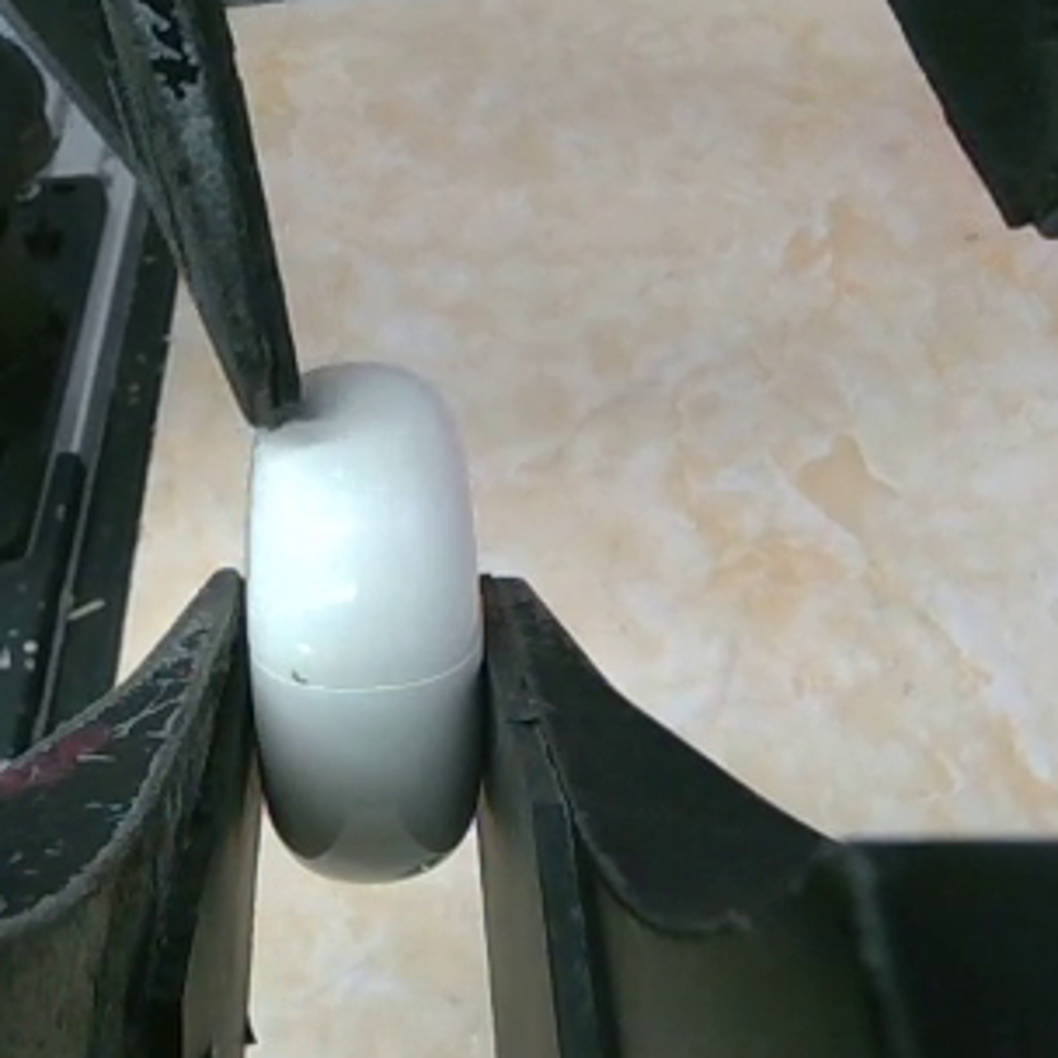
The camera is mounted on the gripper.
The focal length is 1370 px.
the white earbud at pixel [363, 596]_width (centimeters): 1.9
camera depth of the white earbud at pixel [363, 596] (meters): 0.111
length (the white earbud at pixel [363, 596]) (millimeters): 45
